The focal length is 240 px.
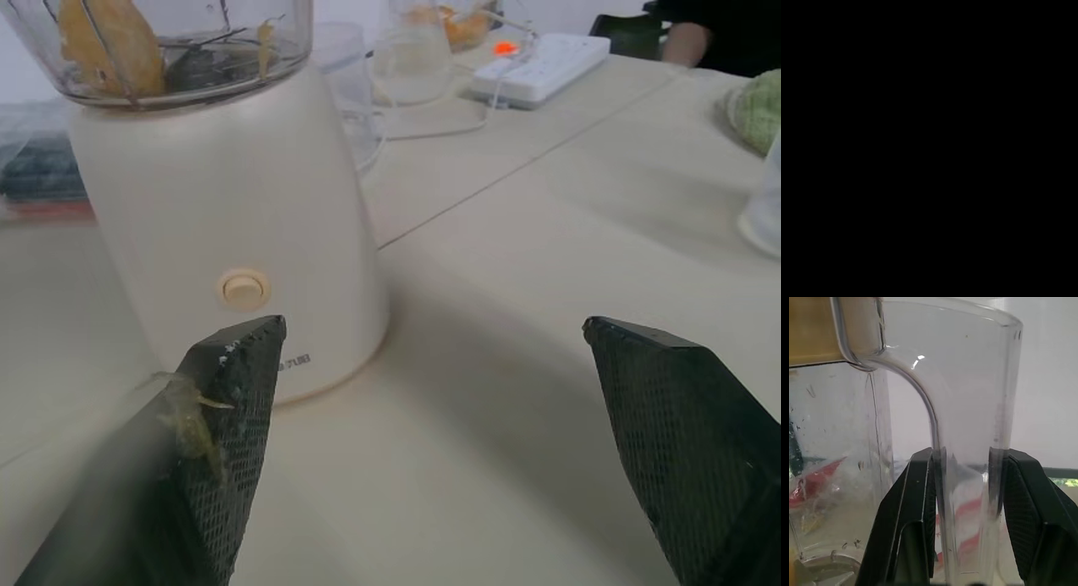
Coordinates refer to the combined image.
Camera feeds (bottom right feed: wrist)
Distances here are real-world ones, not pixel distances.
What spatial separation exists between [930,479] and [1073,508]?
0.041 m

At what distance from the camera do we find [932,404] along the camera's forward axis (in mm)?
81

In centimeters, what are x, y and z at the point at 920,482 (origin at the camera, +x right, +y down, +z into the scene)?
(-0.4, 1.2, 7.0)

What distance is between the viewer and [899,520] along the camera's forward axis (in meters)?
0.061

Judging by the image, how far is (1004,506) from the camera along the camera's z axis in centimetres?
8.2

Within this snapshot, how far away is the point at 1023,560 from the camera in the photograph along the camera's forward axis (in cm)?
7.0

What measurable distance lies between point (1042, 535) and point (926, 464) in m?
0.038

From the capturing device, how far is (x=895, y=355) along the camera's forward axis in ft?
0.230

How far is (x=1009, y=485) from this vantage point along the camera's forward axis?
0.074 metres

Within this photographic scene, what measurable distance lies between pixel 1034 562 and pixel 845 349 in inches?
3.04

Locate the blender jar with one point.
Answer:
(816, 454)

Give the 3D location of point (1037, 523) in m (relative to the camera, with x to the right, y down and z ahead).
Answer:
(0.028, 0.022, 0.062)

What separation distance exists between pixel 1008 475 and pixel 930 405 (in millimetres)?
34

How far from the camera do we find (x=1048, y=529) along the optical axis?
0.202ft

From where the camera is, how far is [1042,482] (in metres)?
0.067
